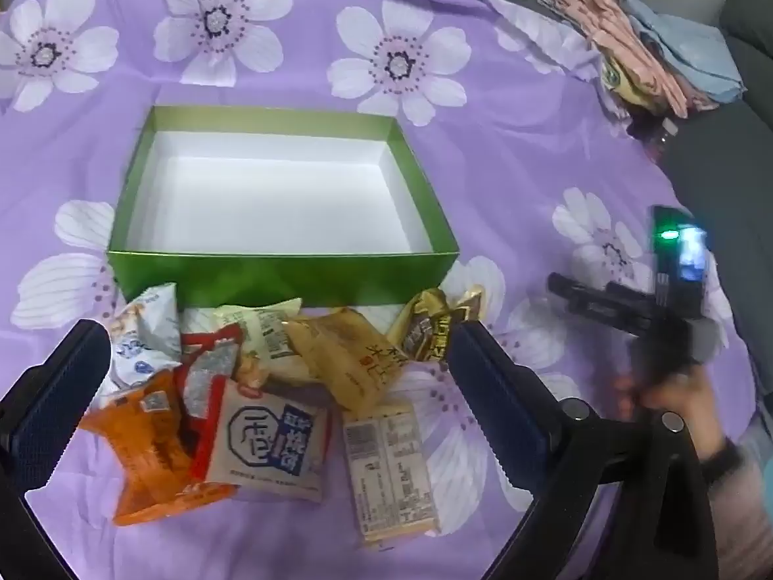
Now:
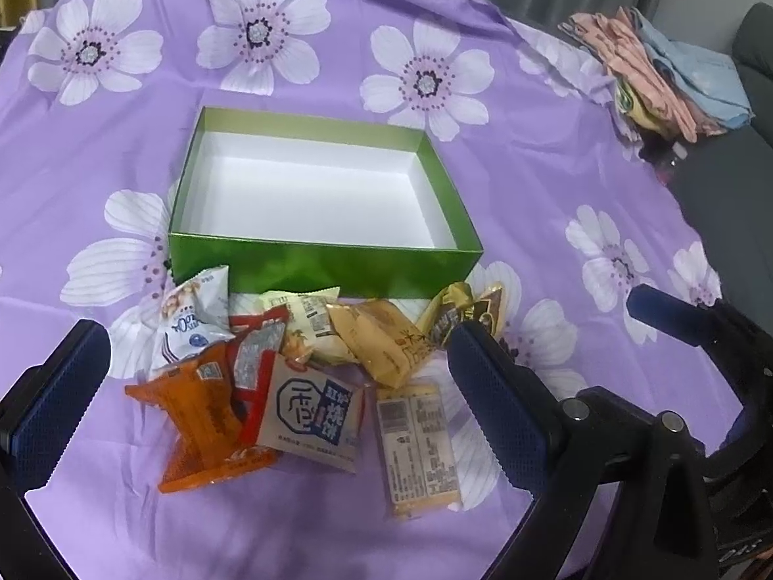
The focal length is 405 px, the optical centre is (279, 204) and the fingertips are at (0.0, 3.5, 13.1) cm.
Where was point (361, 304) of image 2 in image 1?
[322, 318]
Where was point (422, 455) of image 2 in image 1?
[394, 481]
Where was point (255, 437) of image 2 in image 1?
[204, 473]
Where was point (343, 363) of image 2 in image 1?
[304, 385]
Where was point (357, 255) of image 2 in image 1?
[319, 263]
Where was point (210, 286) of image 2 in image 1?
[156, 306]
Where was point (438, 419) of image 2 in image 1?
[411, 441]
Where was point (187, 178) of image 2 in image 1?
[133, 186]
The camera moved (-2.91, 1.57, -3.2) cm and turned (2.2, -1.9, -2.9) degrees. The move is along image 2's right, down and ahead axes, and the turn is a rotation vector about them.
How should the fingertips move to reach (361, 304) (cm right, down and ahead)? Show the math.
In image 1: (322, 318)
Lens distortion: small
With the camera's turn undone = (322, 318) rotated by (-2.2, 1.9, 2.9) degrees = (330, 338)
Shift in y = 338 - 304 = 34 px
Pixels from centre = 338 - 204 = 134 px
Depth = (focal length * move down - pixels from centre * move ahead) / shift = (405 * 1.57 - 134 * (-3.2)) / 34 = (635.85 - (-428.8)) / 34 = 1064.65 / 34 = 31.3 cm
Right of the camera: about 6.5 cm
Down from the camera: about 8.0 cm
Offset = (right, down, depth) - fingertips = (6.5, 8.0, 31.3) - (0.0, 3.5, 13.1) = (6.5, 4.5, 18.2) cm
Between the fingers? no
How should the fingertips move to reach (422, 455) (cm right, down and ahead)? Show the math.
In image 1: (394, 481)
Lens distortion: too large to triangulate
Depth: about 23.5 cm
Right of the camera: about 10.2 cm
Down from the camera: about 17.8 cm
Offset = (right, down, depth) - fingertips = (10.2, 17.8, 23.5) - (0.0, 3.5, 13.1) = (10.2, 14.3, 10.4) cm
Between the fingers? no
